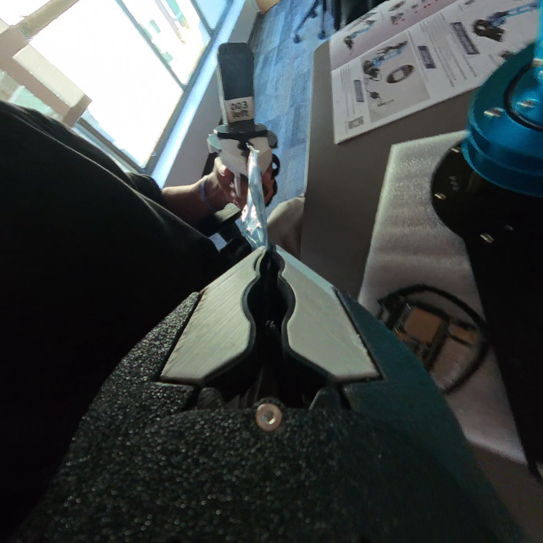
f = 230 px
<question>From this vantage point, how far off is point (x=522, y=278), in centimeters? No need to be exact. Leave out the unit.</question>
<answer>16</answer>
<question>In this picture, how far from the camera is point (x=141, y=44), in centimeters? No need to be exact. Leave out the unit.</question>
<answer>199</answer>
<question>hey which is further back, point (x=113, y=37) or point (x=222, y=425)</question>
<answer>point (x=113, y=37)</answer>
